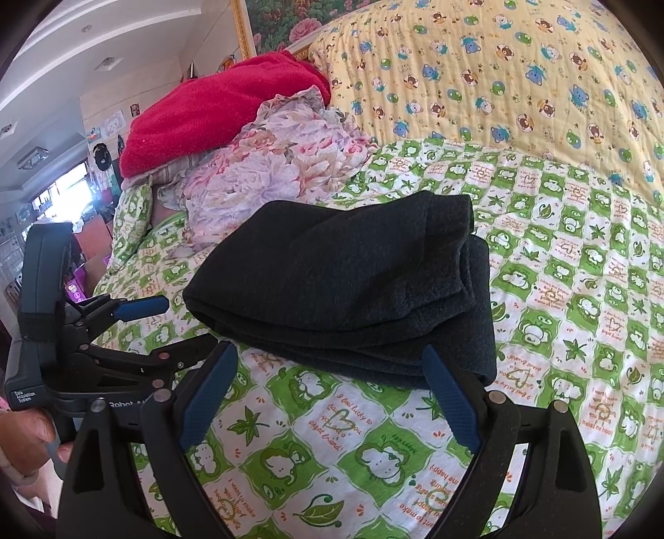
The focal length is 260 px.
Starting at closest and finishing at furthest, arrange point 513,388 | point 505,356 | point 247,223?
1. point 513,388
2. point 505,356
3. point 247,223

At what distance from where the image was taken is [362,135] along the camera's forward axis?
1.640 feet

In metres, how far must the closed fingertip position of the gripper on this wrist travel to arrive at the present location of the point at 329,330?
0.031

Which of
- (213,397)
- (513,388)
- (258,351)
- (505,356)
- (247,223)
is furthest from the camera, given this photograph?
(247,223)

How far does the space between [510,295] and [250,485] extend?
24.8cm

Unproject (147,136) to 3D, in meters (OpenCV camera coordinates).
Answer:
(-0.366, -0.274, 0.358)

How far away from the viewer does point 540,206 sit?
24.7 centimetres

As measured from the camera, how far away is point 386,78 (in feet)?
1.310

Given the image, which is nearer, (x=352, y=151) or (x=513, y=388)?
(x=513, y=388)

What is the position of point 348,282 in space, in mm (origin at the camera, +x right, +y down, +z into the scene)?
(12, 6, 164)

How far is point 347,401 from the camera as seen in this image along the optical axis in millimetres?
155

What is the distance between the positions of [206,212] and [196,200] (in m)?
0.057

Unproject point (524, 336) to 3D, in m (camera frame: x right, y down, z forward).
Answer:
(0.152, 0.050, 0.153)

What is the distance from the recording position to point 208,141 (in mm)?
434

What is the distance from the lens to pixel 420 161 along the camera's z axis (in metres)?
0.425

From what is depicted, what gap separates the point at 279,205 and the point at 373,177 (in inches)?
10.08

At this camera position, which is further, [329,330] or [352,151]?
[352,151]

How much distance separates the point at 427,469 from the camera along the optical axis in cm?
10.5

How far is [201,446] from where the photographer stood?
0.438 feet

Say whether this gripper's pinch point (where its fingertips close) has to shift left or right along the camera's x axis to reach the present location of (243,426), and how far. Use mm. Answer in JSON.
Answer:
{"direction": "left", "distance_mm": 61}

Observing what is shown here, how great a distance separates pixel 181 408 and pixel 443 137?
0.528 metres

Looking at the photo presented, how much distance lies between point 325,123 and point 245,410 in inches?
20.44

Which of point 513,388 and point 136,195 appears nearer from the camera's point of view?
point 513,388

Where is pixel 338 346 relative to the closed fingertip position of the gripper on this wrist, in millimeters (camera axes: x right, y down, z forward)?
(4, 10, 29)

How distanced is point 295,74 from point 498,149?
1.526 ft

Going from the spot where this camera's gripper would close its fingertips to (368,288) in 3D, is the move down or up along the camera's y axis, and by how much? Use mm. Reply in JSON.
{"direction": "up", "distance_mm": 27}

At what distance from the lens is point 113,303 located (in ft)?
0.545
